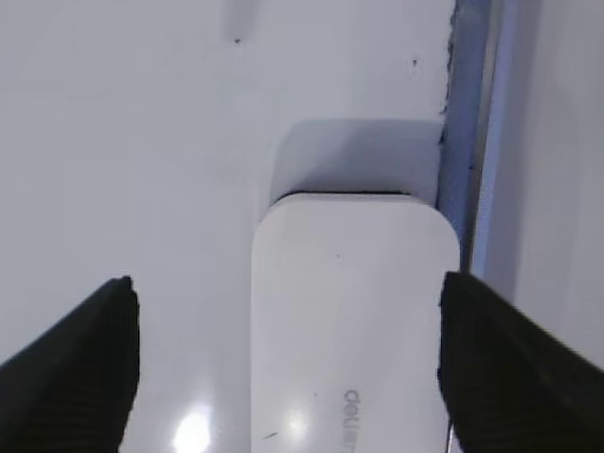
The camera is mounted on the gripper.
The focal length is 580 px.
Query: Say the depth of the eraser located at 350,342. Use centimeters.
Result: approx. 17.6cm
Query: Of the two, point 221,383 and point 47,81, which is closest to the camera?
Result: point 47,81
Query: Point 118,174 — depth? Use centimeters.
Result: approx. 18.7cm
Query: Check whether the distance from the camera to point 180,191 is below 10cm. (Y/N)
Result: N
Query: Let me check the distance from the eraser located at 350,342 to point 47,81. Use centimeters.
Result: approx. 12.2cm
